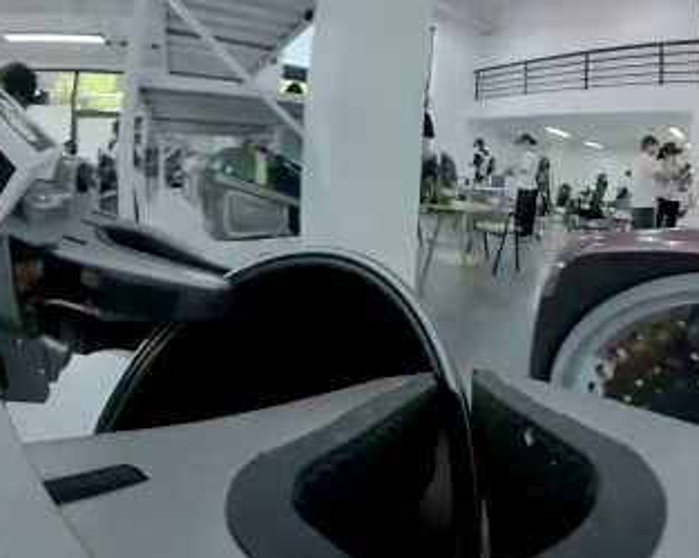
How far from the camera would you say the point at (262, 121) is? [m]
1.55 m

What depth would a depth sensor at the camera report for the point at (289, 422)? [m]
0.09 m

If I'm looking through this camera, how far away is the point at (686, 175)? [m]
2.37 m

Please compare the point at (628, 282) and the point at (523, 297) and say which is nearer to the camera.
the point at (628, 282)

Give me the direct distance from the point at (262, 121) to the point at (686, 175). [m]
4.19 m

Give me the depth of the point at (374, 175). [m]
0.81 m

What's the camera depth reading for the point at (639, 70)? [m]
3.33 m

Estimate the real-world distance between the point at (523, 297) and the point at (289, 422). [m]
2.96 m

